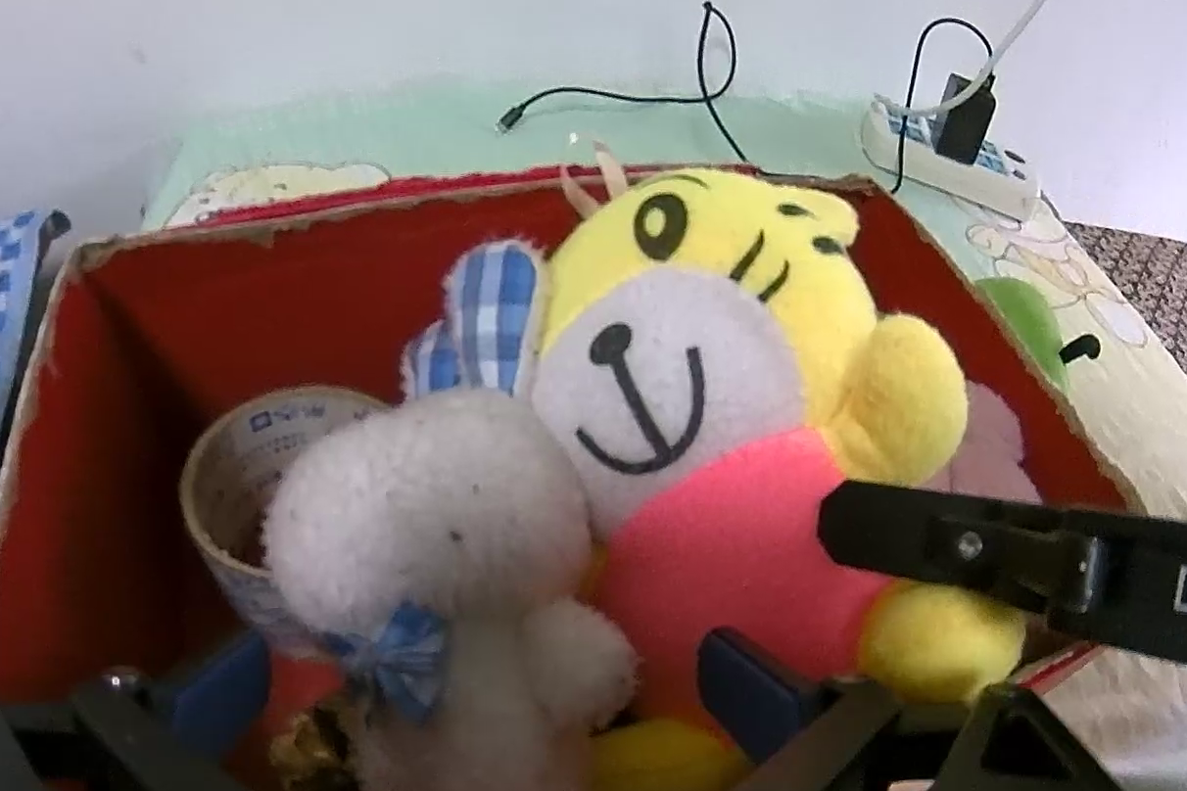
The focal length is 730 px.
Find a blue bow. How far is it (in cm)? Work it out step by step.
Position in the image: (397, 665)
Endpoints: (383, 628), (424, 721)
Span in pixels = sqrt((424 - 383)**2 + (721 - 628)**2) = 102 px
True span ~ 2.1 cm
Depth = focal length * true span / span in pixels = 730 * 2.1 / 102 = 15.0 cm
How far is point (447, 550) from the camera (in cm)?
14.7
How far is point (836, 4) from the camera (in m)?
0.52
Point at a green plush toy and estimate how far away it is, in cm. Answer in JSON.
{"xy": [1021, 306], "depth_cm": 28.8}
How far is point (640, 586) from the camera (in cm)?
16.8
